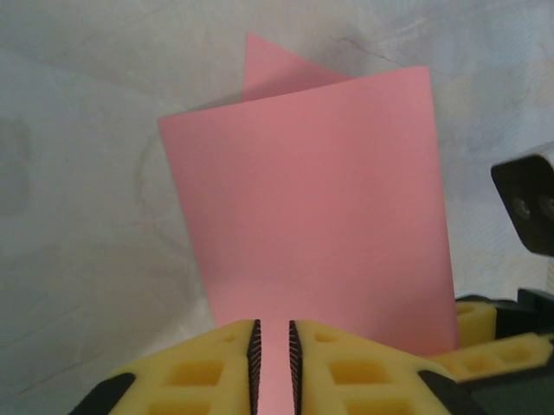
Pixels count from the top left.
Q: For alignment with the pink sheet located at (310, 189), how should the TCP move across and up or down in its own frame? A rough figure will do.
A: Right: 1 centimeter; up: 3 centimeters.
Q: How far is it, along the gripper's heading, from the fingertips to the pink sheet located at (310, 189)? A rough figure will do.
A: Roughly 4 centimeters.
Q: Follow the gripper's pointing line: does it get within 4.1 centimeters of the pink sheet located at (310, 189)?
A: yes
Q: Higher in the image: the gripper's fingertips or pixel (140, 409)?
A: The gripper's fingertips are higher in the image.
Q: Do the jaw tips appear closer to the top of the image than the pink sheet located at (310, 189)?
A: No.
